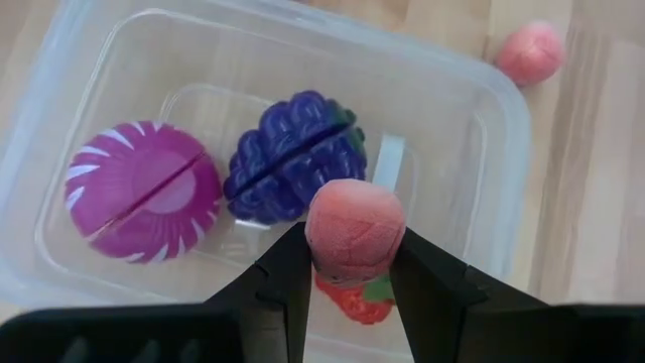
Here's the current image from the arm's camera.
The range from the camera to the pink round fruit @ 355,230 is 8.4 cm.
Measured across, the pink round fruit @ 355,230 comes to 2.6 cm.
Between the tupperware @ 504,111 and the magenta fruit @ 141,192, the distance is 13.4 cm.
The distance between the camera and the magenta fruit @ 141,192 comes out to 11.1 cm.
